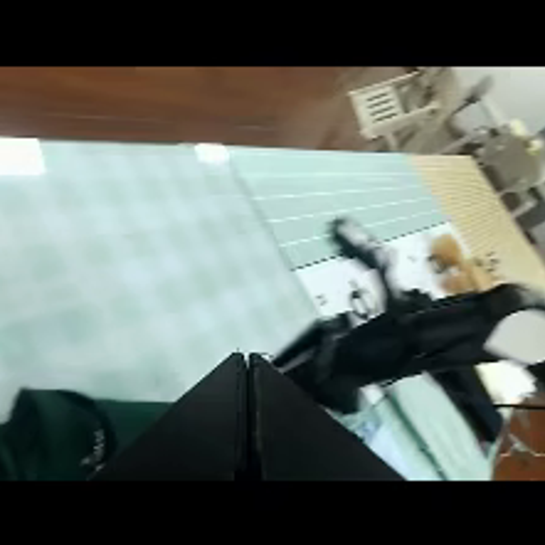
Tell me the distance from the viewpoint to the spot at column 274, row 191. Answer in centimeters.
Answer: 111.2 cm
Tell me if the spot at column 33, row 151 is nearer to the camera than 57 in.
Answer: yes
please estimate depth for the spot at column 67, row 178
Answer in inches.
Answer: 28.3 in
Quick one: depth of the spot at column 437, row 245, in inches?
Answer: 62.6 in
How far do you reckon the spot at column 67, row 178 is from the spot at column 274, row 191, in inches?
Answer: 18.5 in
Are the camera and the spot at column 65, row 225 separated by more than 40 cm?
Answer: yes
